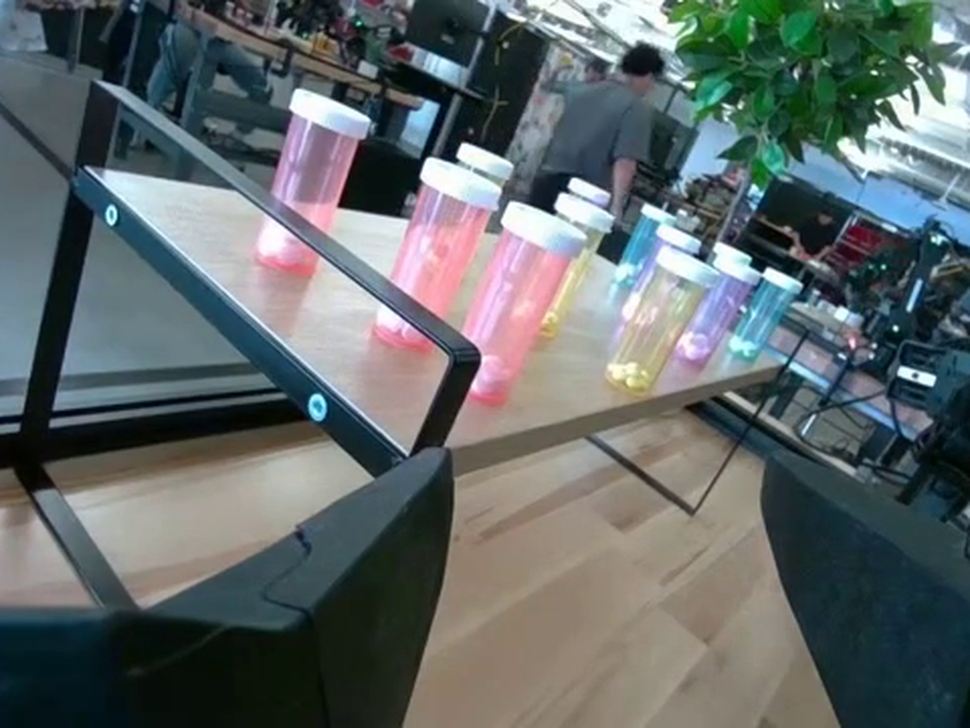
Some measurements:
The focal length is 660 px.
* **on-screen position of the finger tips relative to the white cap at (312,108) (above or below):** Below.
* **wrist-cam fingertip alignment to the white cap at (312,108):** 0.10 metres to the left and 0.06 metres up.
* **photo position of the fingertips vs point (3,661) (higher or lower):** Higher.
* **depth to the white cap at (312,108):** 0.22 metres.
